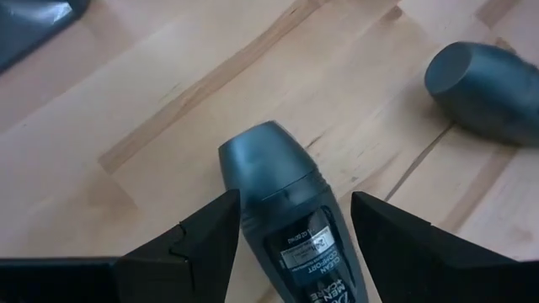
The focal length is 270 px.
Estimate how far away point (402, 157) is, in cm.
16.8
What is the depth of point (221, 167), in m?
0.12
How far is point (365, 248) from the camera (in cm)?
9.4
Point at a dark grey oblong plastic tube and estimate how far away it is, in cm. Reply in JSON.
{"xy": [482, 81], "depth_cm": 14.1}
